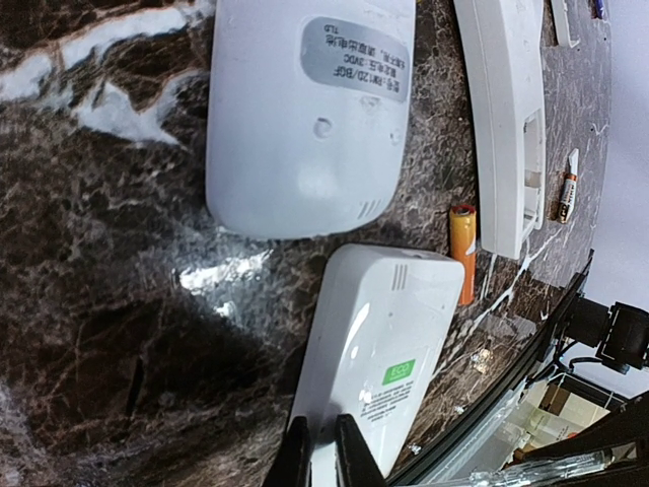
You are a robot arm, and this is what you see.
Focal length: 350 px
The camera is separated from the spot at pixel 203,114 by 6.2 centimetres.
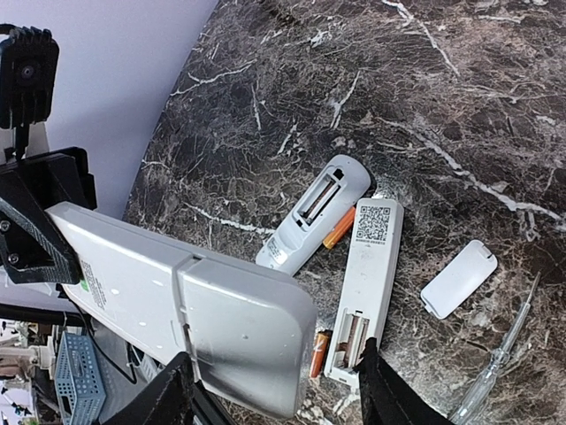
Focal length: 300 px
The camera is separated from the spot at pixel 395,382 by 7.0 centimetres.
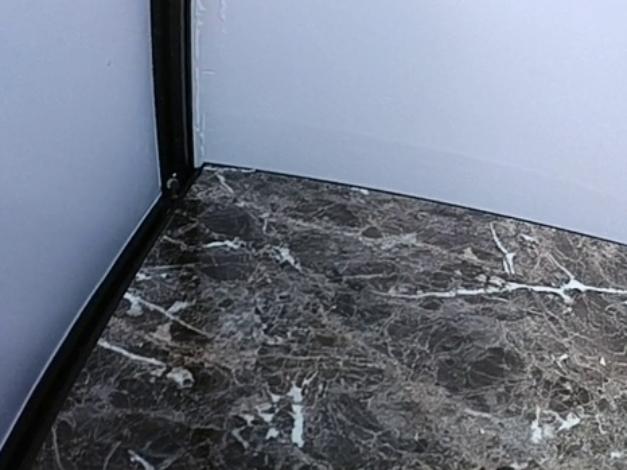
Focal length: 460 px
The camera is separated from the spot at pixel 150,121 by 41.3 centimetres.
